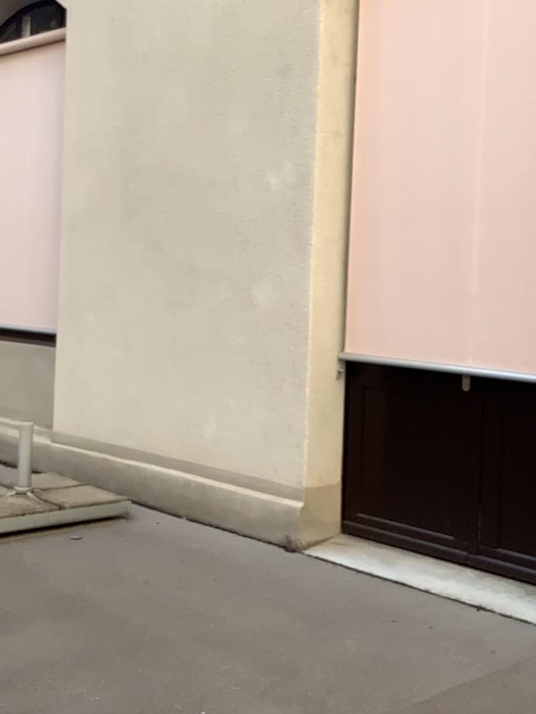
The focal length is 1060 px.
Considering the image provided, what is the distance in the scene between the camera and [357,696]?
11.8ft

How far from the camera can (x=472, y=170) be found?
4.90 m

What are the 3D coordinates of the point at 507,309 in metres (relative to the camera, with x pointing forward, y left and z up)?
(4.81, -1.08, 0.21)

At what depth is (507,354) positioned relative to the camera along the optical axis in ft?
15.6

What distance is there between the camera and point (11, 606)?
4.32m

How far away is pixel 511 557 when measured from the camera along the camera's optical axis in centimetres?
488

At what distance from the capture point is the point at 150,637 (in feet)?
13.3

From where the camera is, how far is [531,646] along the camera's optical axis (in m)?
4.14

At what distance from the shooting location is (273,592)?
4677mm

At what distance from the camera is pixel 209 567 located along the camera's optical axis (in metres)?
5.01
